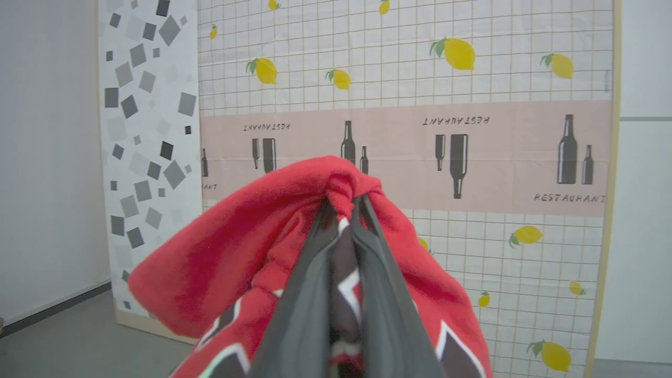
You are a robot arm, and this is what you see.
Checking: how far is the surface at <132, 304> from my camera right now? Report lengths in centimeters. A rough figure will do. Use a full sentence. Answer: In camera coordinates, the surface at <132, 304> has a depth of 108 centimeters.
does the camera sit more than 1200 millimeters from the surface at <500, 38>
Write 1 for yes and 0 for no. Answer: 0
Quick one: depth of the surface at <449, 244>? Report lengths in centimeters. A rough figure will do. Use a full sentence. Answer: The depth of the surface at <449, 244> is 74 centimeters.
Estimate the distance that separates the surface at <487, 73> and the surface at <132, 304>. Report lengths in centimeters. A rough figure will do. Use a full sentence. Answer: The distance separating the surface at <487, 73> and the surface at <132, 304> is roughly 161 centimeters.
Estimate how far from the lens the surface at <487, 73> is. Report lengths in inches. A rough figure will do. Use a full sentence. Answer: The surface at <487, 73> appears at a camera distance of 27 inches.
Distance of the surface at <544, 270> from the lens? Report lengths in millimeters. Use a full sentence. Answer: From the lens, the surface at <544, 270> is about 682 millimeters away.
